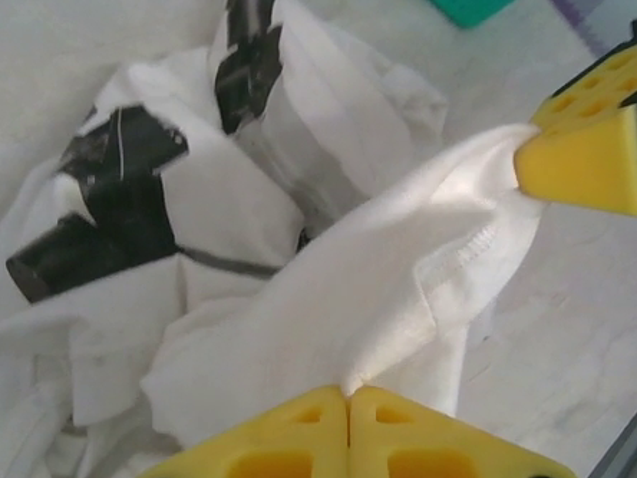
Find which of the spot at x=16, y=17 and the spot at x=218, y=300 lies farther from the camera. the spot at x=16, y=17
Give me the range from the camera to the cross at x=248, y=53. 0.319 m
Camera distance of the spot at x=634, y=460? 0.380 m
Is the spot at x=66, y=452 less than 0.19 m away from where the picture was taken? True or false? false
Give me the depth of the spot at x=380, y=45. 0.462 m
How far away from the viewer does the spot at x=241, y=72 sit? 0.321 m
What's the straight distance from the cross at x=248, y=53 over to the spot at x=16, y=17? 0.139 m
